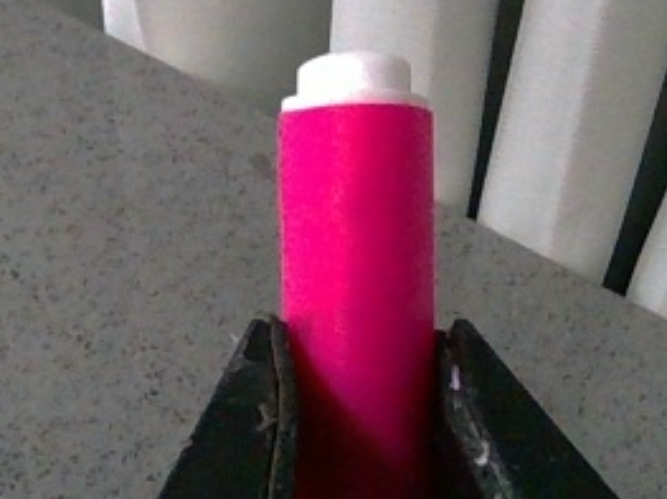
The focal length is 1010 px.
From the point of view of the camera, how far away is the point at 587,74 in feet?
1.02

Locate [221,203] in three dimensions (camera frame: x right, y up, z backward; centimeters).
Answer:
(-4.4, 1.8, -39.2)

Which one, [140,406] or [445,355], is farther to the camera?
[140,406]

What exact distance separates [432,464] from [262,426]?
0.02 m

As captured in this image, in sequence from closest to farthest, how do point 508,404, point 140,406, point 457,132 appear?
point 508,404, point 140,406, point 457,132

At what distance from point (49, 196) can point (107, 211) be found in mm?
24

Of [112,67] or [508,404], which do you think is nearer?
[508,404]

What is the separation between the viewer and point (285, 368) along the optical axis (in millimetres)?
92

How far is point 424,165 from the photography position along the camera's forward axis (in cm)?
9.6

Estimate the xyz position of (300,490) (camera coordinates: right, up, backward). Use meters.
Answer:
(-0.003, -0.021, -0.094)

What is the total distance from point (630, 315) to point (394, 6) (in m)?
0.14

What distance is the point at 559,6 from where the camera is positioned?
0.989 feet

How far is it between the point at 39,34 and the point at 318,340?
0.40 meters

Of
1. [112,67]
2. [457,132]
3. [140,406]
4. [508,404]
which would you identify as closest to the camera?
[508,404]

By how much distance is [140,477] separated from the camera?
307 mm

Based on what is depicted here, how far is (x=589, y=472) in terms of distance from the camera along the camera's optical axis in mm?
79

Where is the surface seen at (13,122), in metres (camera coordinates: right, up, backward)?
(-0.134, 0.053, -0.410)

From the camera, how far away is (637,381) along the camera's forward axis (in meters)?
0.35

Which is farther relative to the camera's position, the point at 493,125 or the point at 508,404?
the point at 493,125

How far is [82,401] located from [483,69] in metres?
0.18

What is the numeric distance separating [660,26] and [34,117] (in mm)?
249

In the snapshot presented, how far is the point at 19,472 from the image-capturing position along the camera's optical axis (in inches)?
11.99

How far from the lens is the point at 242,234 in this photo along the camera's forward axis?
0.38 metres
